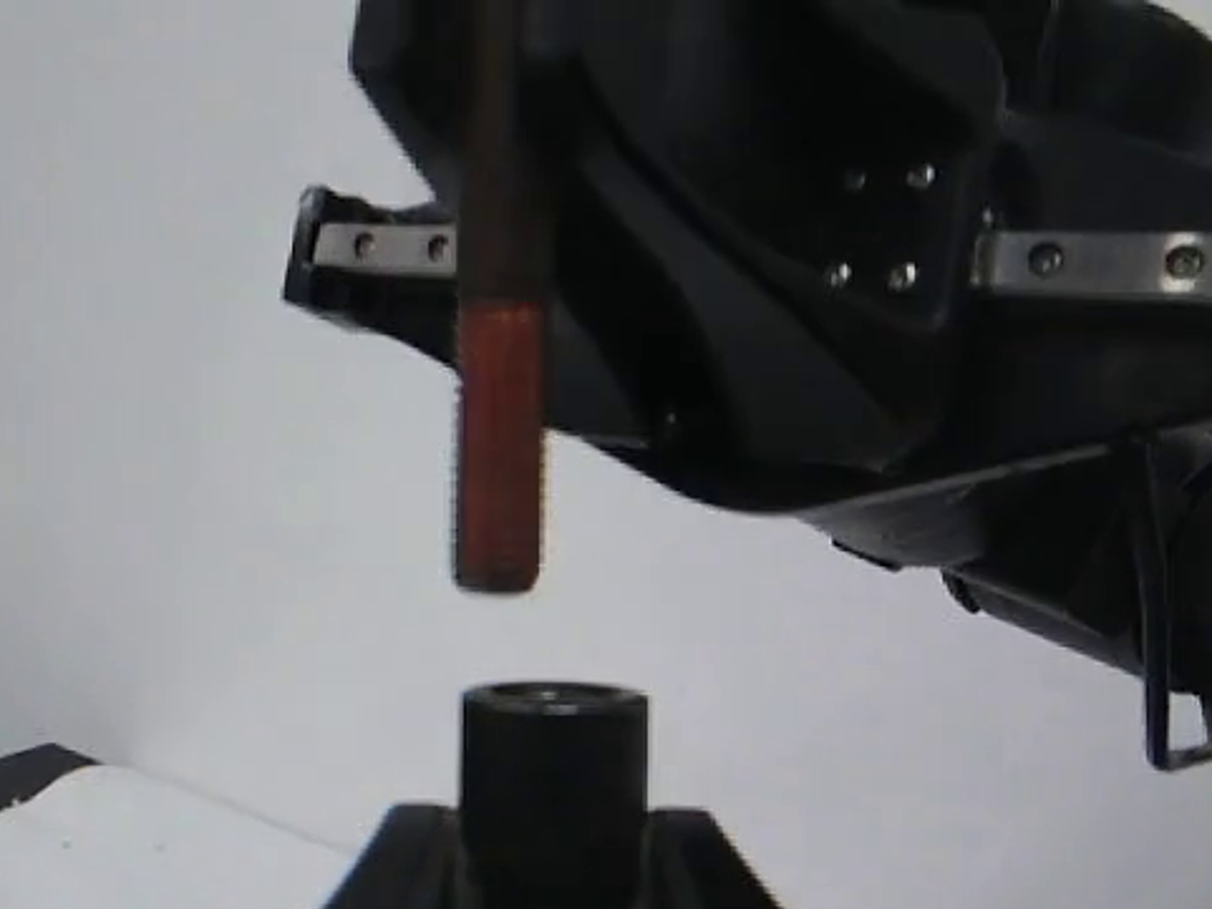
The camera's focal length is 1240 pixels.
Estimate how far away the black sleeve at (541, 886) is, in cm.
10.9
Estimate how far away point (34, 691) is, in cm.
85.8
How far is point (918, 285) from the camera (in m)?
0.150
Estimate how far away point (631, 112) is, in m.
0.121
